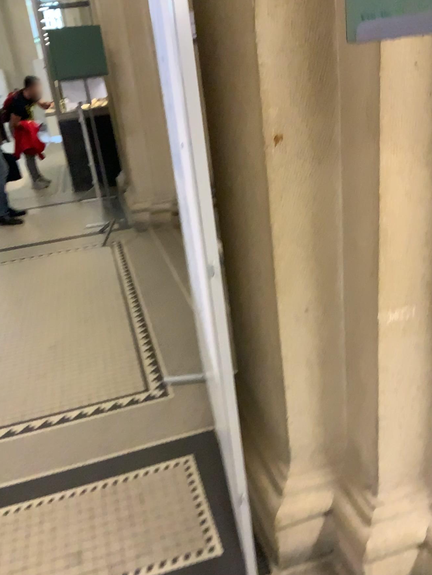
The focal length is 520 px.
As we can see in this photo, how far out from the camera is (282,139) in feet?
3.93

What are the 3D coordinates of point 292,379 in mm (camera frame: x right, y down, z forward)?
(213, 258, 1455)

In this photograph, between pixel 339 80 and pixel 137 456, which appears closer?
pixel 339 80

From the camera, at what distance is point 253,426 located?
1.81 metres

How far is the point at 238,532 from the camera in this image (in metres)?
1.57

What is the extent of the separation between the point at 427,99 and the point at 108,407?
76.7 inches

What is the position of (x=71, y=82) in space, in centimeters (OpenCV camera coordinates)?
(-123, -174, 451)

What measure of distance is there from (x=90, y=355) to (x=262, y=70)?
217 cm

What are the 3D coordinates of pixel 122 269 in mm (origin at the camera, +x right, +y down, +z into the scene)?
(-740, -144, 4179)

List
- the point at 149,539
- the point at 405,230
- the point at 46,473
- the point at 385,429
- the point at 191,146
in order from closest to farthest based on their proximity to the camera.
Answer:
the point at 191,146 < the point at 405,230 < the point at 385,429 < the point at 149,539 < the point at 46,473

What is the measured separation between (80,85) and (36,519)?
371 centimetres

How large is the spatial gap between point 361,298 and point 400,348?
0.15 meters

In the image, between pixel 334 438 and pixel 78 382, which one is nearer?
pixel 334 438

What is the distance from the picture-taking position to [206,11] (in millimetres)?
1422

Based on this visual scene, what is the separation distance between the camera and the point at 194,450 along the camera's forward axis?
2.11 meters

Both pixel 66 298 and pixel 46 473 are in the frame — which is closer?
pixel 46 473

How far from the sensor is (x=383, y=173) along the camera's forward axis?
1.08m

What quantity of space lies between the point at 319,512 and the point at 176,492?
23.2 inches

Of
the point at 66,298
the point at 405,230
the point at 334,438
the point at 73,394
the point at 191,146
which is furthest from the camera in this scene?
the point at 66,298

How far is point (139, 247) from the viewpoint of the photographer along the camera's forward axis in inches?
184

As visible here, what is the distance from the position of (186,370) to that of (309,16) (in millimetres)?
1906

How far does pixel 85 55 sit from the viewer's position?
4436mm

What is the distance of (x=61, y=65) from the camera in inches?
176
